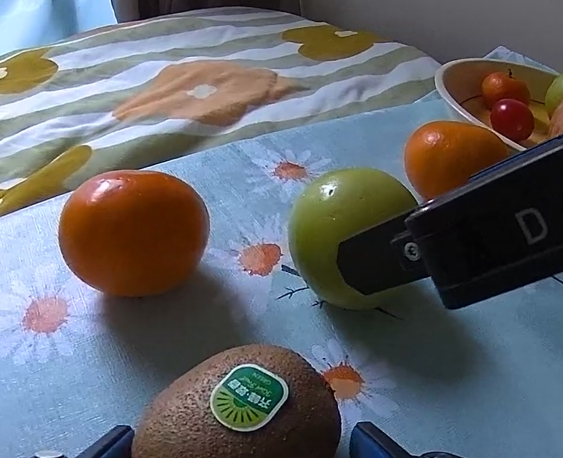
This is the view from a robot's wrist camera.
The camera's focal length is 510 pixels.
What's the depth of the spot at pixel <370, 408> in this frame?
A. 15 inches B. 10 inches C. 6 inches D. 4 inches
C
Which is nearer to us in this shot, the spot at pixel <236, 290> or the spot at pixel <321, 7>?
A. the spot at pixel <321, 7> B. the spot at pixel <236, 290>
B
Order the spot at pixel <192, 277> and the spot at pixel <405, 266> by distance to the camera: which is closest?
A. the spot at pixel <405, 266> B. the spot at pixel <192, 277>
A
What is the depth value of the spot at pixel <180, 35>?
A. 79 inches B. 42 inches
B
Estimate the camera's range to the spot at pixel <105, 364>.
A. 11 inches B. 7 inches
B
